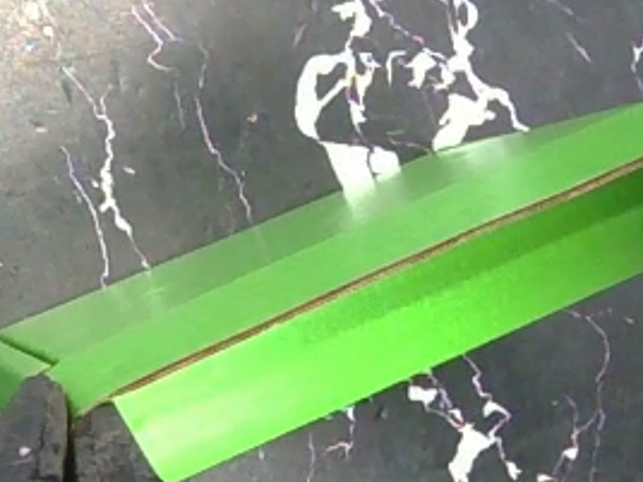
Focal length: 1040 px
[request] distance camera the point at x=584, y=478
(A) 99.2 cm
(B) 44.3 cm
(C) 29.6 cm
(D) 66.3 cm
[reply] C
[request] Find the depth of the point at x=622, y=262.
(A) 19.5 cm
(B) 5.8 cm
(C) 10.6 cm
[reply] A
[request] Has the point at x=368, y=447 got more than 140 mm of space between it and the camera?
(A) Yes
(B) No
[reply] A
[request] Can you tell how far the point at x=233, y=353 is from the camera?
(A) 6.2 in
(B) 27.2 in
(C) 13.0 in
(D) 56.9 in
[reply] A
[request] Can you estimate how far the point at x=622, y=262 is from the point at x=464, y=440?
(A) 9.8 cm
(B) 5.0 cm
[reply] A
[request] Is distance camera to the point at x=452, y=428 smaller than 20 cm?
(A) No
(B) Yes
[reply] A
